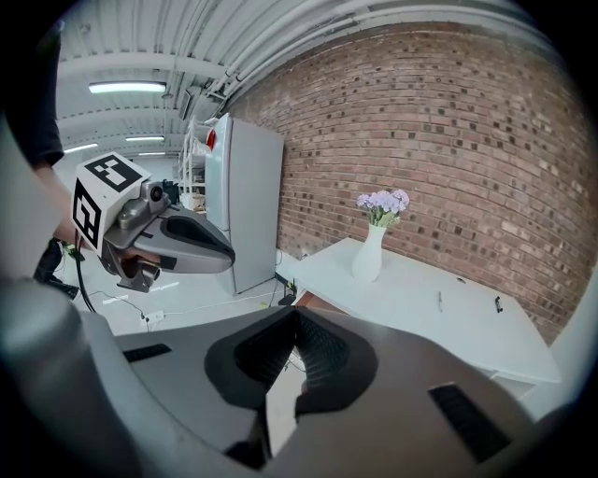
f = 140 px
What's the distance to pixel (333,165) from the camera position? 38.5 in
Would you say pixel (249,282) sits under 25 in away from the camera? No
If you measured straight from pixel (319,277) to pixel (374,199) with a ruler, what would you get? 12.9 in
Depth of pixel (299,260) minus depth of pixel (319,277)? 35.6 in
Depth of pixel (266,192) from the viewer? 48.0 in
